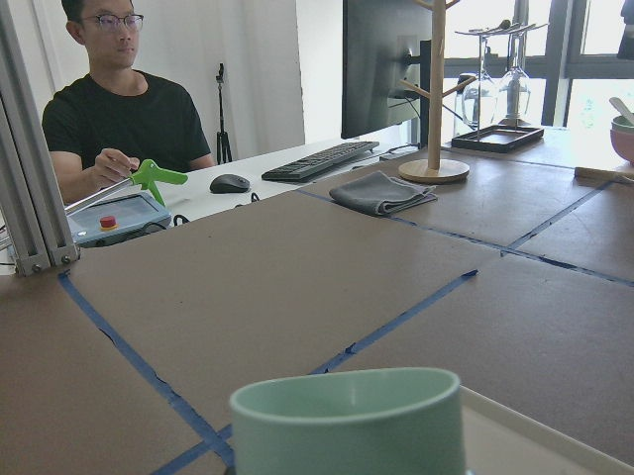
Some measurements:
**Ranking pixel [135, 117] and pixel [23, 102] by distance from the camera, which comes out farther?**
Pixel [135, 117].

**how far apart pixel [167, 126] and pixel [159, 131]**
0.033m.

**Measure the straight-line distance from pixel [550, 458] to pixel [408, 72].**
1.090m.

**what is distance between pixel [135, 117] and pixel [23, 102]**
0.960m.

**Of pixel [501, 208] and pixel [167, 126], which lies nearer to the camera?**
Pixel [501, 208].

